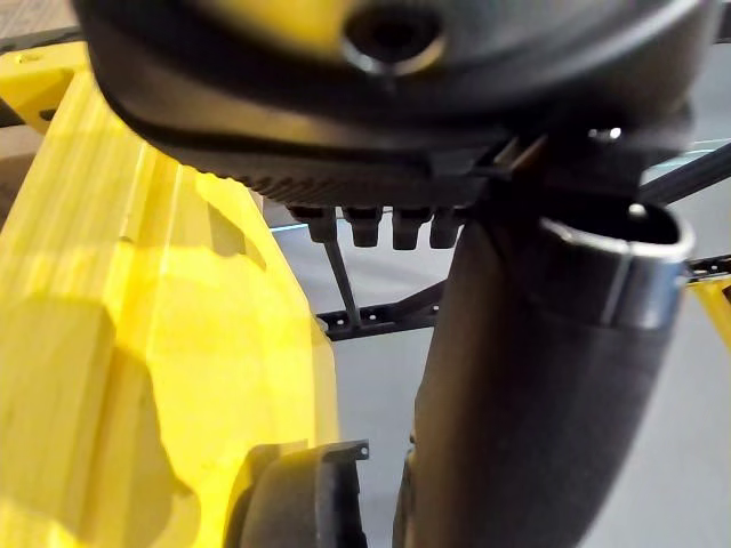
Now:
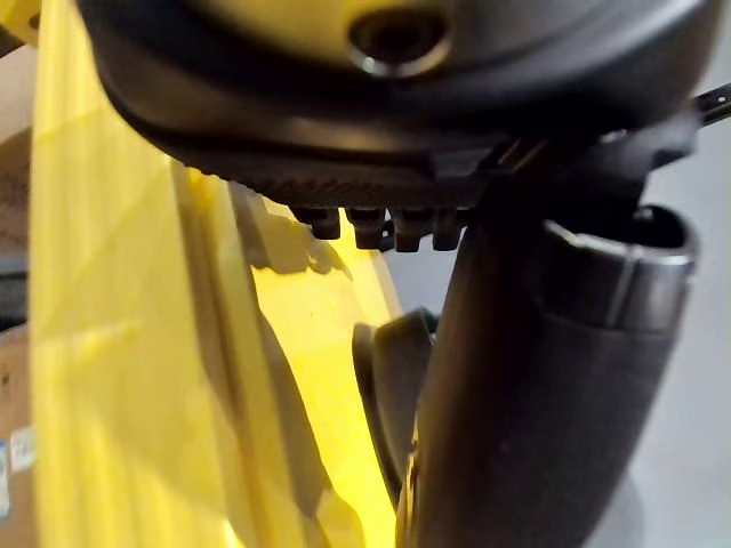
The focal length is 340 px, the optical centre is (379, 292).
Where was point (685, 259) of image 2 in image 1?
on the gripper
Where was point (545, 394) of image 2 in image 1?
on the gripper
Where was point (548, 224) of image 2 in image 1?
on the gripper
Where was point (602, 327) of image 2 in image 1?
on the gripper
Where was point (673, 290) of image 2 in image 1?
on the gripper
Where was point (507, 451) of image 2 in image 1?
on the gripper
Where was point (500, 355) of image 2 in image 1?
on the gripper
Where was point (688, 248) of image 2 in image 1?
on the gripper
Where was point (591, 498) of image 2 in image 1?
on the gripper
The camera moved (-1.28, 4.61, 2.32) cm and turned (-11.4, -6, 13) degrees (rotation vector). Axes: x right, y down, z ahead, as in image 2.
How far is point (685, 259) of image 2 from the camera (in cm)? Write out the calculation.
In image 1: it moves with the camera, so can't triangulate
Depth ≈ 3.9 cm
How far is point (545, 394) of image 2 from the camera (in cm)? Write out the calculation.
In image 1: it moves with the camera, so can't triangulate
Depth ≈ 4.7 cm
